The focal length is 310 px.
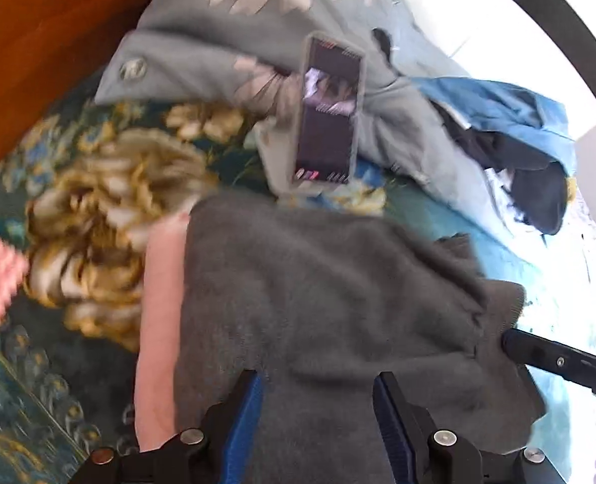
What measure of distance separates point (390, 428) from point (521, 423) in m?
0.122

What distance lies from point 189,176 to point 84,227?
113 mm

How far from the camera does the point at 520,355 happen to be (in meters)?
0.138

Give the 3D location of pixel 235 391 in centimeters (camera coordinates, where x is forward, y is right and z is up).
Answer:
(9.4, -2.2, -5.0)

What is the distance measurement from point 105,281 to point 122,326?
4.0cm

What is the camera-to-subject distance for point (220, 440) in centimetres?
6.9

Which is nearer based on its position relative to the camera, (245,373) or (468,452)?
(468,452)

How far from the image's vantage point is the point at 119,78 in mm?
288

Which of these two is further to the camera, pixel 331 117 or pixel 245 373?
pixel 331 117

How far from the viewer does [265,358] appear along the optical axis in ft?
0.413

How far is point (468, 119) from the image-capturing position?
0.465m

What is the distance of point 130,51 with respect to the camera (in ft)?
0.912

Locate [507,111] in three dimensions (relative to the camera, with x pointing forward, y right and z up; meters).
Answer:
(0.422, 0.362, 0.249)

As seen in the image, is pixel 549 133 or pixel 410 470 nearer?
pixel 410 470

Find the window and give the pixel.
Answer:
[536, 6]

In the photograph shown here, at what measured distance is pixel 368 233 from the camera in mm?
173

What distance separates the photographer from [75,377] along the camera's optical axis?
0.159 meters

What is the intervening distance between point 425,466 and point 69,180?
334 millimetres
